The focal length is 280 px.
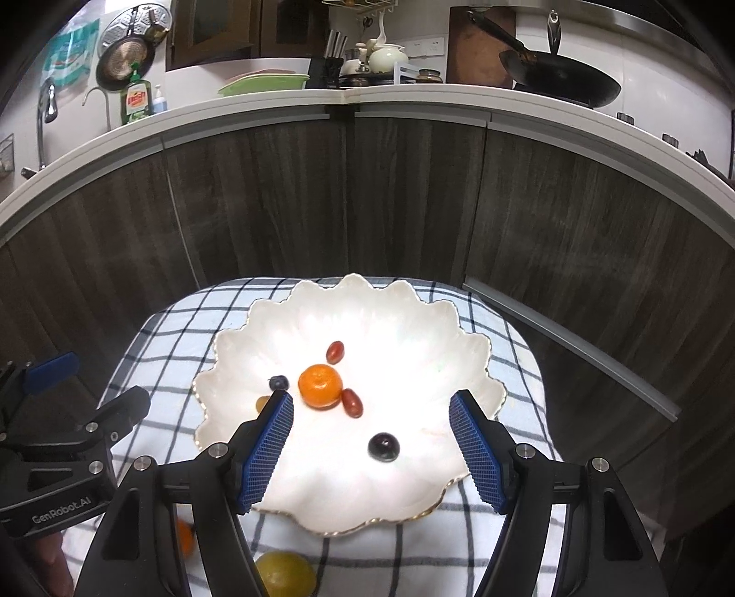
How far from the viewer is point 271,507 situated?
5.94 inches

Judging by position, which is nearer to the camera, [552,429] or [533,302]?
[533,302]

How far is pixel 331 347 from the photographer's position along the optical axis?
325 mm

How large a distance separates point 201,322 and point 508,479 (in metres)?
0.440

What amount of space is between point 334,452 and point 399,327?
16.4 centimetres

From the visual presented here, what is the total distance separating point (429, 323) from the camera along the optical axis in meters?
0.320

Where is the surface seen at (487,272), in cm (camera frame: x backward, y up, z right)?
(-53.8, 5.6, 24.2)

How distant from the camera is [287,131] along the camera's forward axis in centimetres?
55.1

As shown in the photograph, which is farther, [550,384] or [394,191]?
[394,191]

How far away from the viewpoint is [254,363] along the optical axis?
297mm

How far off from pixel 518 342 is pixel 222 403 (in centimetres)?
37.9

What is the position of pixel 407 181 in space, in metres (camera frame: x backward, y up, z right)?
(-0.588, 0.261, 0.086)

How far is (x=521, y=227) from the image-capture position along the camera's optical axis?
0.442 meters

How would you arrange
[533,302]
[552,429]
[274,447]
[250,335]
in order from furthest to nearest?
[552,429], [533,302], [250,335], [274,447]

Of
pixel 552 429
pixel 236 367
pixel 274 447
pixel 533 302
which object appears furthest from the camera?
pixel 552 429

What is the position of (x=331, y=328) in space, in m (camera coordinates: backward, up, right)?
(-0.350, -0.037, -0.045)

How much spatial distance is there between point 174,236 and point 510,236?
661mm

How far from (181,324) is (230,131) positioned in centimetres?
39.5

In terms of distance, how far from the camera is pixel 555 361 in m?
0.475

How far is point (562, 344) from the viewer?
0.455 metres

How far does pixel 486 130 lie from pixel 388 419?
18.91 inches

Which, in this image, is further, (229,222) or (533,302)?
(229,222)

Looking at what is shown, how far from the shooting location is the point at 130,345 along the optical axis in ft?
1.059
